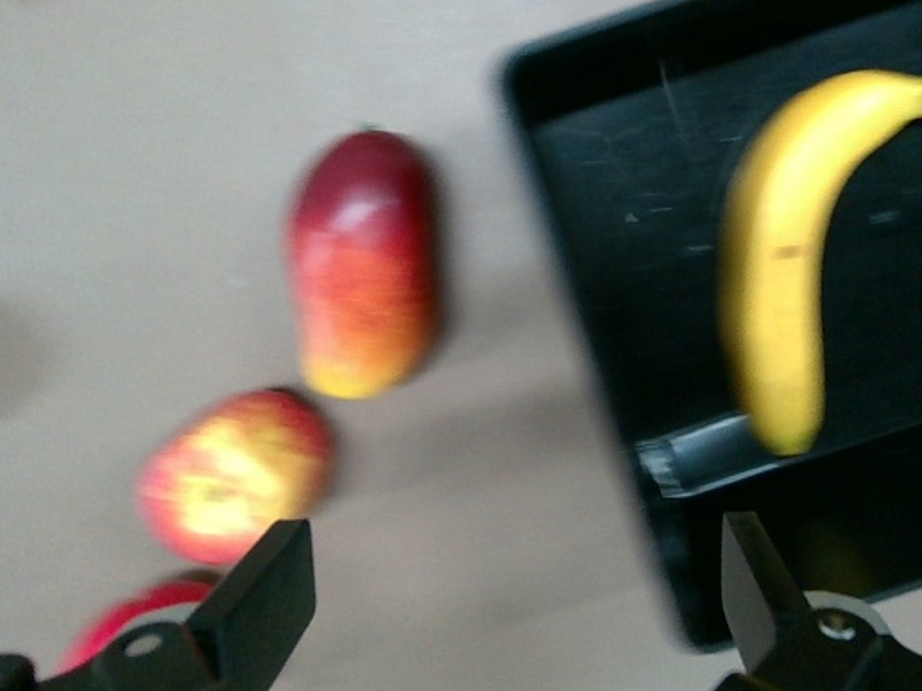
Lining the jaws up with the banana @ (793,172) requires a translation of 10.9 centimetres right and 9.2 centimetres up.
The approach depth from the fingertips to the banana is about 14.4 centimetres.
